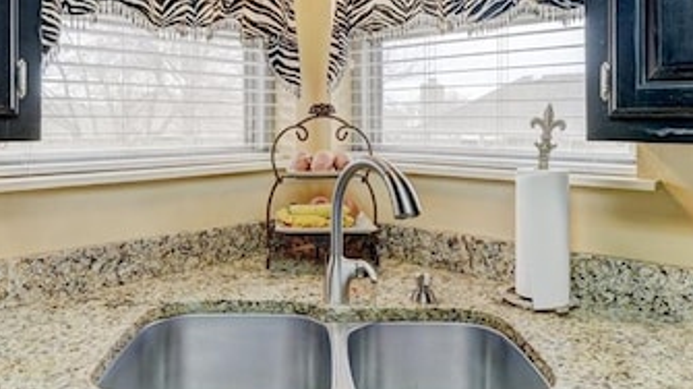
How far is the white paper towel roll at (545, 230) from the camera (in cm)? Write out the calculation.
Endpoints: (542, 169), (541, 310)
True size: about 30.2 cm
Size in the image = sqrt((542 - 541)^2 + (310 - 169)^2) = 141 px
Focal length: about 670 px
Distance from the camera = focal length * true size / size in the image = 670 * 30.2 / 141 = 143.5 cm
